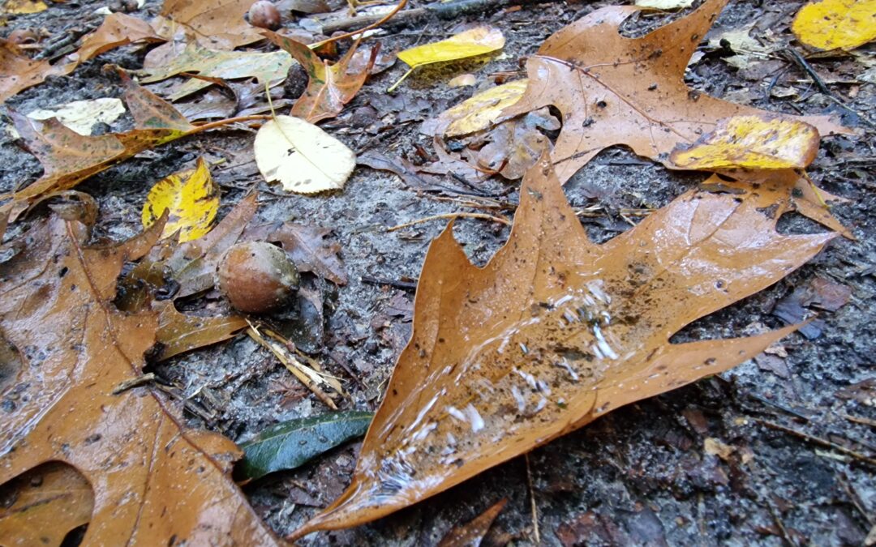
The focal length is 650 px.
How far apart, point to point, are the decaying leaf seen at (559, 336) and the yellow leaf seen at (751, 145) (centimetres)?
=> 7.3
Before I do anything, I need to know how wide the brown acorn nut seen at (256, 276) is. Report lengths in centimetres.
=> 1.7
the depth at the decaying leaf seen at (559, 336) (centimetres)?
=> 13.2
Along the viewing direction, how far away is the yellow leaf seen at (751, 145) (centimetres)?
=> 15.9
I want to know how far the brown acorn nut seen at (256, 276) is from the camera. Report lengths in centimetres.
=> 15.3
